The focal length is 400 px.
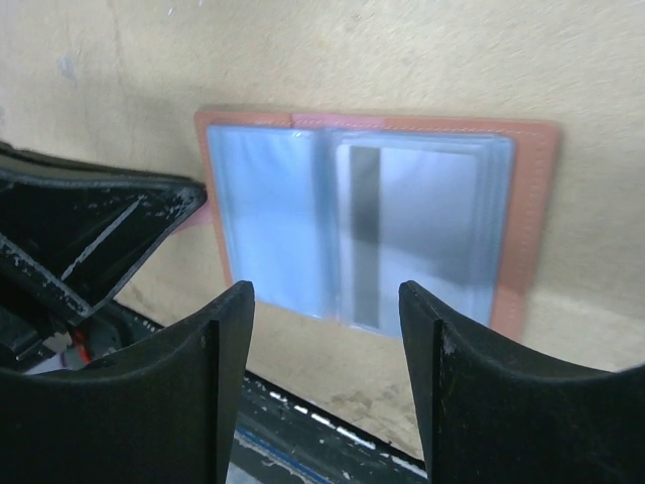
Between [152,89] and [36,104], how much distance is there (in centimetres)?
12.0

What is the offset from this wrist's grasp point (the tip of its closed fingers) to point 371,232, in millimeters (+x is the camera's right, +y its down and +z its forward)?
(19, -22, 20)

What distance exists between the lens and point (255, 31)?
0.538 ft

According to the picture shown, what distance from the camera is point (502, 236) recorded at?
15.0 cm

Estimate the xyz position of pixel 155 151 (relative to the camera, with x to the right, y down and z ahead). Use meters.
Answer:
(-0.099, -0.055, 0.225)

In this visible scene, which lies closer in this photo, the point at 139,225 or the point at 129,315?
the point at 139,225

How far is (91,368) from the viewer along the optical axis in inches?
2.84

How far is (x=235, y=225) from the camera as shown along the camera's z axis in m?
0.21

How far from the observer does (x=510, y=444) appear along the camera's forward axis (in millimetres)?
62

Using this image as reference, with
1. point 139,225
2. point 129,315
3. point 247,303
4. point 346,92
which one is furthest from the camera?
point 129,315

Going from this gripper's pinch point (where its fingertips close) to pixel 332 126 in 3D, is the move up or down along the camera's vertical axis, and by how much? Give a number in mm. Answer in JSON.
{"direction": "up", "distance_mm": 66}

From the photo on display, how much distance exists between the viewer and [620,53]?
0.11 m

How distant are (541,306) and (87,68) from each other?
264mm

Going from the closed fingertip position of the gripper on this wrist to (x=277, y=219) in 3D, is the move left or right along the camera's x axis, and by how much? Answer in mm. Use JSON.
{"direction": "left", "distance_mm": 24}

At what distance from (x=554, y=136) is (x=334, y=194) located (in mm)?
85

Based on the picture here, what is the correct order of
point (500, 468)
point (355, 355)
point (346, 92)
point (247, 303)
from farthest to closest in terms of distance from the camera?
point (355, 355), point (346, 92), point (247, 303), point (500, 468)

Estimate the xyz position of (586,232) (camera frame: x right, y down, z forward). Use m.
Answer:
(0.089, -0.005, 0.136)

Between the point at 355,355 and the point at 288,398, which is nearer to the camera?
the point at 355,355

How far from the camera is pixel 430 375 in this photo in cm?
10.5

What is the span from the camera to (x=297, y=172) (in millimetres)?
178

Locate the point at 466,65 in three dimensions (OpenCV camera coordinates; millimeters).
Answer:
(46, -61, 132)

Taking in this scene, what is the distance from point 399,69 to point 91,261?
0.505ft

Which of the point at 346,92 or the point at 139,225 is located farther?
the point at 139,225

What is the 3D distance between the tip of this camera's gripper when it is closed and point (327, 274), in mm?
43

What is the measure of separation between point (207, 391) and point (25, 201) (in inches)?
4.66

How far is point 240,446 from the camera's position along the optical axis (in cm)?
31.2

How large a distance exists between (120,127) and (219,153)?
0.08m
